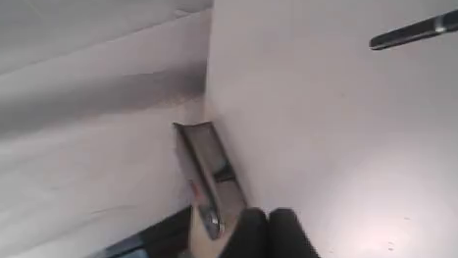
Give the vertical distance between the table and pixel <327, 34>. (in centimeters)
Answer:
Measured up from the table, pixel <327, 34> is at 0.0cm.
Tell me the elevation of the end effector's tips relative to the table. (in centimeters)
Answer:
To bring its tips level with the table, the hand must descend 16.5cm.
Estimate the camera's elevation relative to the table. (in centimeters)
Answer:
The camera is 19.4cm above the table.
